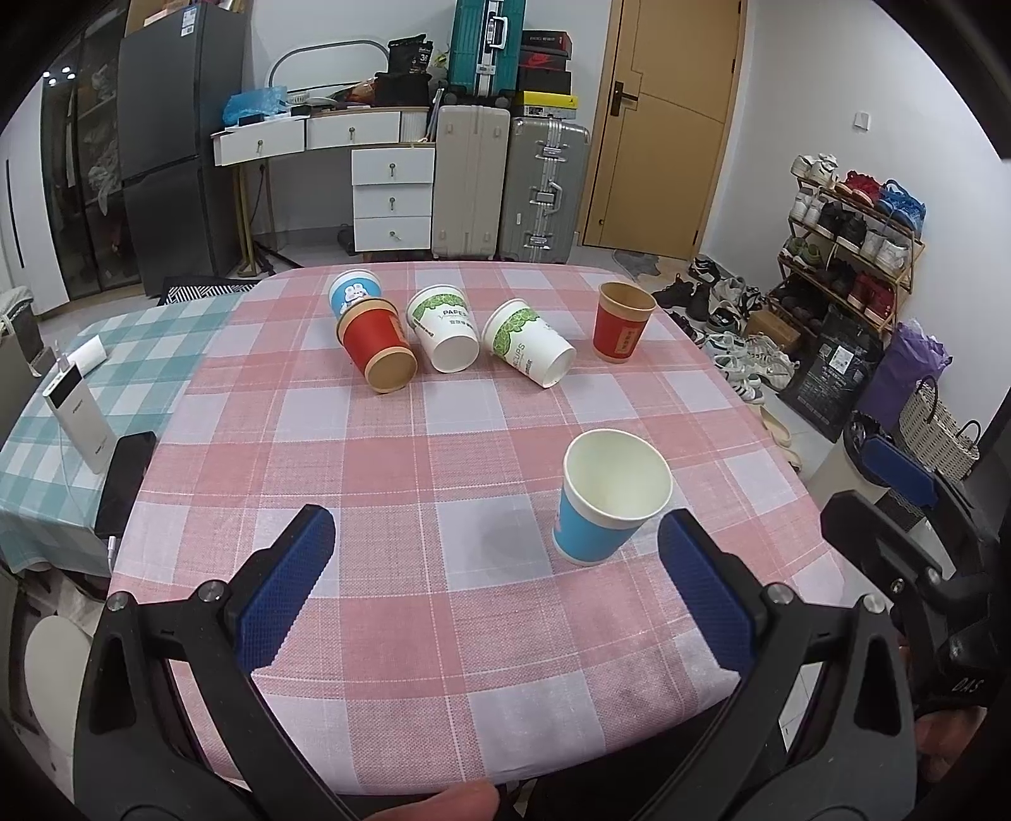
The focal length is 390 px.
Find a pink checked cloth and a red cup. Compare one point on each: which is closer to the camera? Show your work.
Pink checked cloth: pixel (447, 651), depth ≈ 21.4 cm
Red cup: pixel (616, 329), depth ≈ 44.8 cm
Comparison: 21.4 < 44.8
Closer to the camera: pink checked cloth
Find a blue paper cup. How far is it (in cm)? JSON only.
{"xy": [356, 286], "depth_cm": 44.1}
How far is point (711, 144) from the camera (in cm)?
218.3
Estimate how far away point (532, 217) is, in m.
1.72
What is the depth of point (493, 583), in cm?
25.6
